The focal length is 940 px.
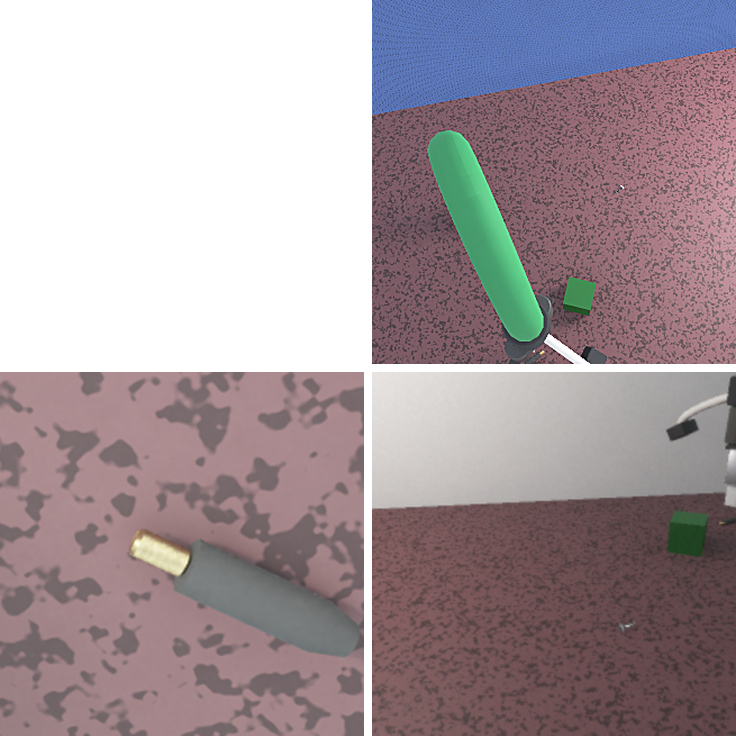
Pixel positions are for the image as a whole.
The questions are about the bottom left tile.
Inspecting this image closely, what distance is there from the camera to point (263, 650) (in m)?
0.19

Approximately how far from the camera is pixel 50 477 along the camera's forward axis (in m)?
0.17

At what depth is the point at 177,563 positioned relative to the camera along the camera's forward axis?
0.561 feet

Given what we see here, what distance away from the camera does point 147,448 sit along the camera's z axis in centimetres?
16.9

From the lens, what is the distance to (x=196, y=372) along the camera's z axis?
16.1cm

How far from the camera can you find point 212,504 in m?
0.17

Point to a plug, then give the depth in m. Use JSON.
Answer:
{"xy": [251, 593], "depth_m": 0.172}
